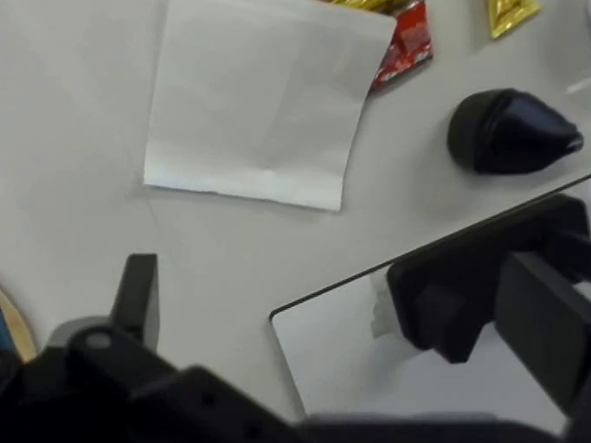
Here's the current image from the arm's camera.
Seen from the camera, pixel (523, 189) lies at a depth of 43.4 centimetres.
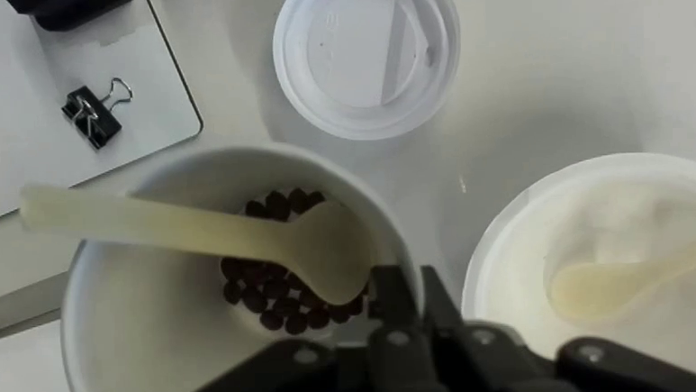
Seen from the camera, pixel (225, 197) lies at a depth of 20.5 centimetres.
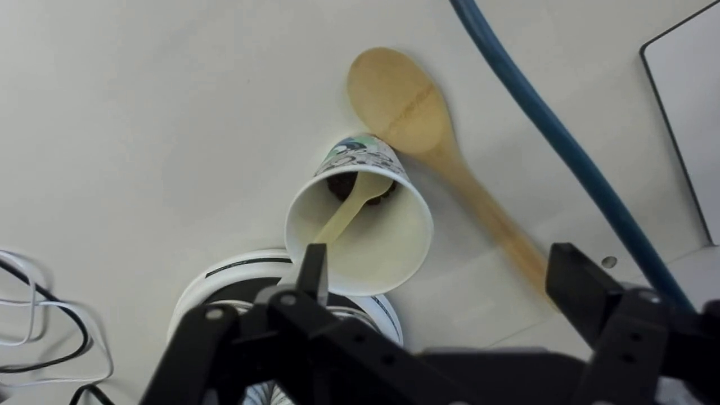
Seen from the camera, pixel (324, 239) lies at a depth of 27.6 centimetres.
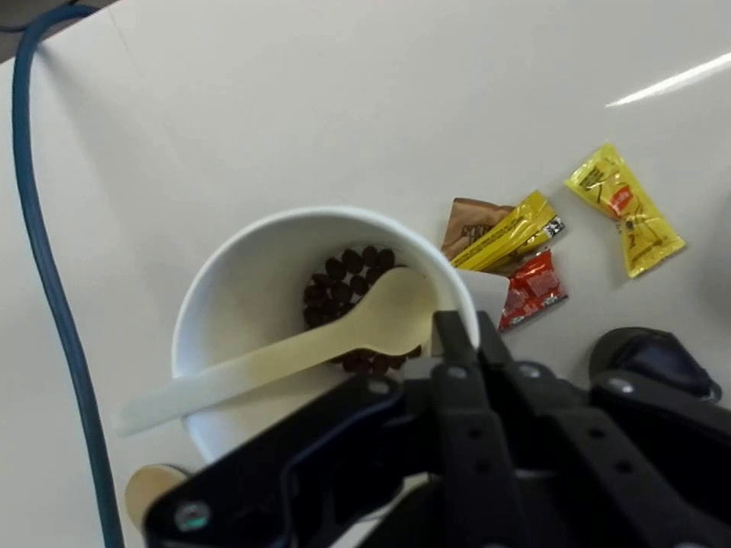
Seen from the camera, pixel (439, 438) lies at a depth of 9.8 centimetres.
